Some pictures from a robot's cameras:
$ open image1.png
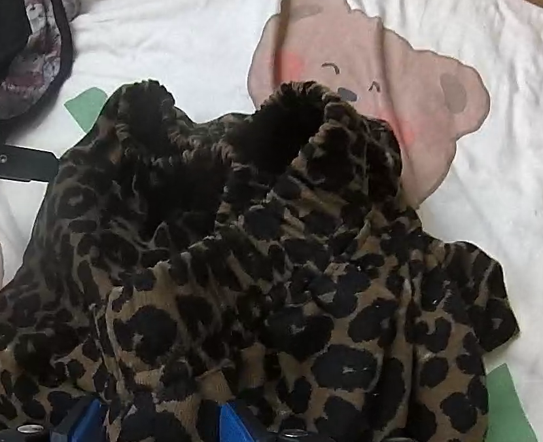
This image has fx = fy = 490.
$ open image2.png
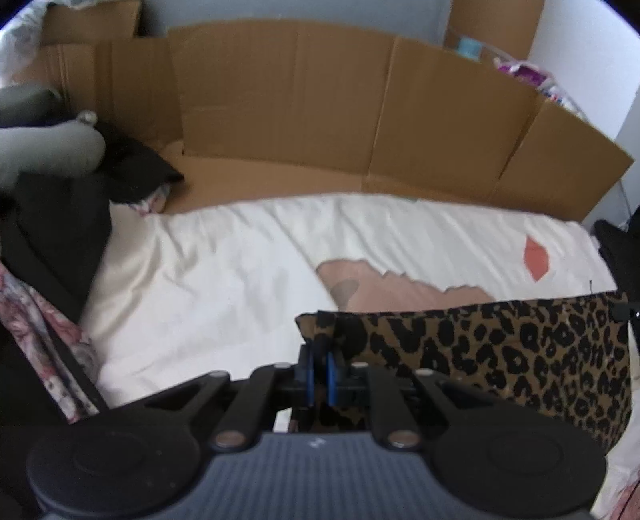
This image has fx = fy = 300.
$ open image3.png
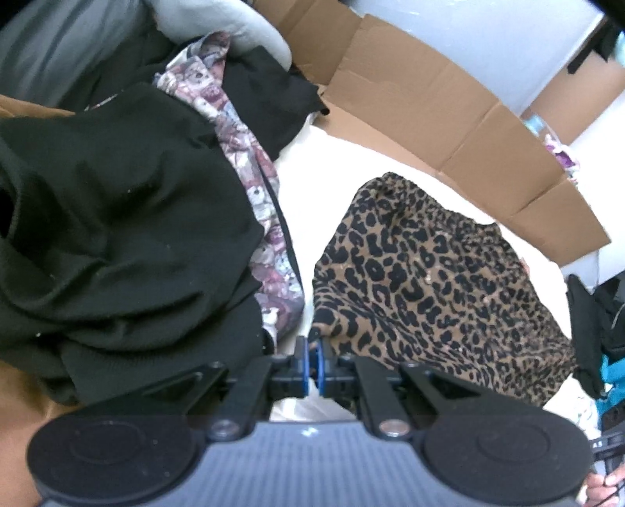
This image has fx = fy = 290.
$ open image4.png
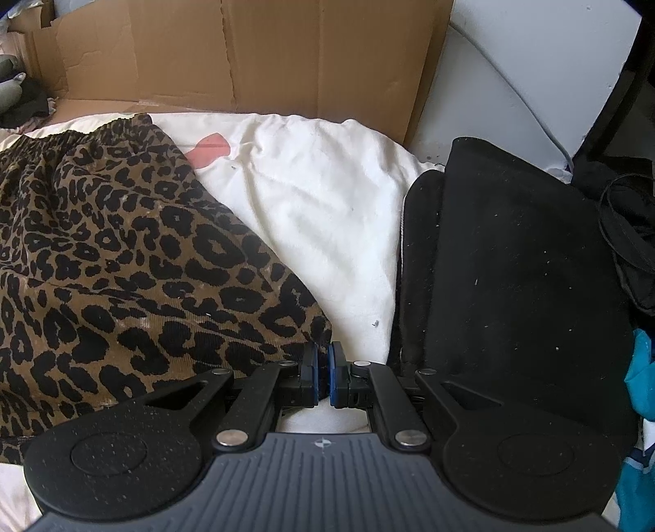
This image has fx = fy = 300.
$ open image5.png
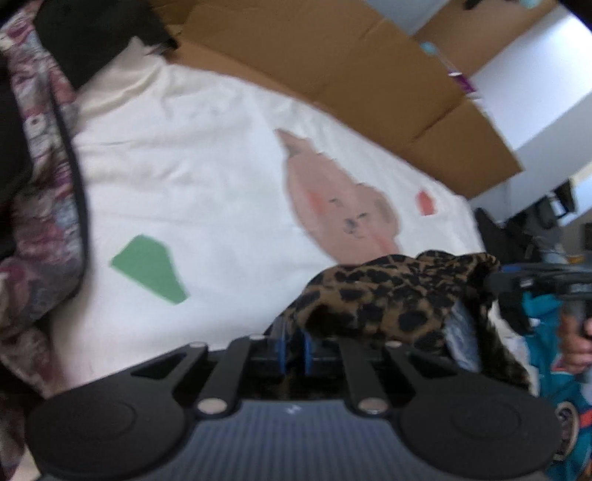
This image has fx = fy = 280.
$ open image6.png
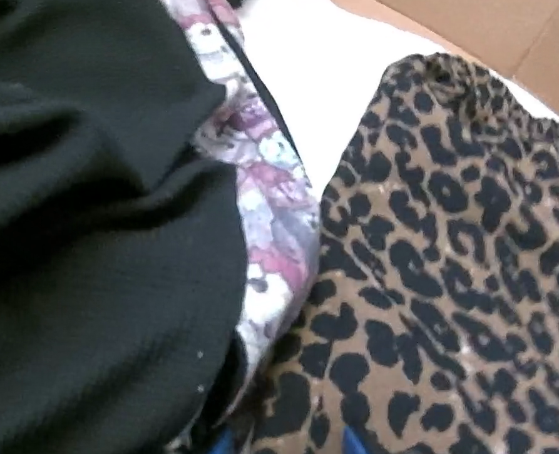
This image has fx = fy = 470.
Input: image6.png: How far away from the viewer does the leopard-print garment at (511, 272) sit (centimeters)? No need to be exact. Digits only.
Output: 22
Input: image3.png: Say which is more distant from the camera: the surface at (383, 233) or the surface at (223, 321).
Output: surface at (383, 233)
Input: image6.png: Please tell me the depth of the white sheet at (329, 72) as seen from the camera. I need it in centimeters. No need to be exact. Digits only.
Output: 28
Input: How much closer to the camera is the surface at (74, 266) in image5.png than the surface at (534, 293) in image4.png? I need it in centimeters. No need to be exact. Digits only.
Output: 9
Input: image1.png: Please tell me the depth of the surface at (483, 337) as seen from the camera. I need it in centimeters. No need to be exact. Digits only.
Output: 24
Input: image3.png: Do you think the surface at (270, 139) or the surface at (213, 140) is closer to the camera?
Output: surface at (213, 140)
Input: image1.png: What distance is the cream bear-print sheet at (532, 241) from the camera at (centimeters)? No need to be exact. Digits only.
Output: 29
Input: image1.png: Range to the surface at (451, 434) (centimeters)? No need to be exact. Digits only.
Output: 20
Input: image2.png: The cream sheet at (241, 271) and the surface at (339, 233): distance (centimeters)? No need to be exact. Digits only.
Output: 10
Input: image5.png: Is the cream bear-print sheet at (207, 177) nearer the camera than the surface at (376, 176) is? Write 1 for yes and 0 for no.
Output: 1
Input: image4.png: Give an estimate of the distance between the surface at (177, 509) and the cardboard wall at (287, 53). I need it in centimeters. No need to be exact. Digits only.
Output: 37
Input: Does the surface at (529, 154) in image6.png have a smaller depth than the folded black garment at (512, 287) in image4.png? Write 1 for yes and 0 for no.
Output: 0
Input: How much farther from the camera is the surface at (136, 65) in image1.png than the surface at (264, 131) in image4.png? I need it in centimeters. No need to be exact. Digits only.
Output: 11
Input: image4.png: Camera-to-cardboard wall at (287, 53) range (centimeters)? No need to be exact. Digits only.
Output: 26
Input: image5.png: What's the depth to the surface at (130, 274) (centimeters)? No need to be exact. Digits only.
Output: 14
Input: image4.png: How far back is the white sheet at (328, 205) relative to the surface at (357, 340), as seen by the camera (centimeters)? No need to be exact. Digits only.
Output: 6
